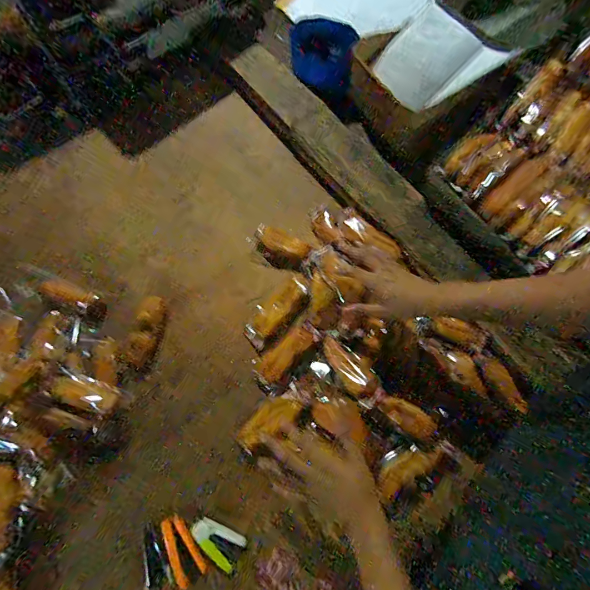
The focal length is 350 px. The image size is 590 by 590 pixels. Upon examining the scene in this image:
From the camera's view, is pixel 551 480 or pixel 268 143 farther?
pixel 268 143

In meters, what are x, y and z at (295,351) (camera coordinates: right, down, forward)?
(0.001, 0.107, 0.663)

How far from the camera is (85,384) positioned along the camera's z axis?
62.2cm

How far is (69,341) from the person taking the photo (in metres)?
0.649

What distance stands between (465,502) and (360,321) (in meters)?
0.324

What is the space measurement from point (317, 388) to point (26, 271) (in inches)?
22.94

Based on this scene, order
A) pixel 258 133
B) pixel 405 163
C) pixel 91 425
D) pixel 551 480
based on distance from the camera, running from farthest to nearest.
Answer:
pixel 258 133
pixel 405 163
pixel 91 425
pixel 551 480

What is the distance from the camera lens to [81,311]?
0.687m

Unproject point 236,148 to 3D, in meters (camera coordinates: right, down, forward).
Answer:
(-0.141, -0.353, 0.838)

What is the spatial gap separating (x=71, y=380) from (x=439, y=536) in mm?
642

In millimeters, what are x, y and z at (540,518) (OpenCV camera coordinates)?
(345, 314, 489)

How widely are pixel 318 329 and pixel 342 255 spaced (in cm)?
15.2

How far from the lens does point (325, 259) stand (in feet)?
2.272

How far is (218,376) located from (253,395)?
0.262ft

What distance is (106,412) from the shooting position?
2.013 feet

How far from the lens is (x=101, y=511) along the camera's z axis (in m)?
0.506

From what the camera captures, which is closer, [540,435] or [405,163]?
[540,435]

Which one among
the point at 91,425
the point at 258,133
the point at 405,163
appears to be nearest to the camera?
the point at 91,425

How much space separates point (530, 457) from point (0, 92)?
1034 mm

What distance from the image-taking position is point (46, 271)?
0.674 m

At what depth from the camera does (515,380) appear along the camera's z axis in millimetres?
583

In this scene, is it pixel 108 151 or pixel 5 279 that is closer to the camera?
pixel 5 279

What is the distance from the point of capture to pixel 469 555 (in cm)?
48.2
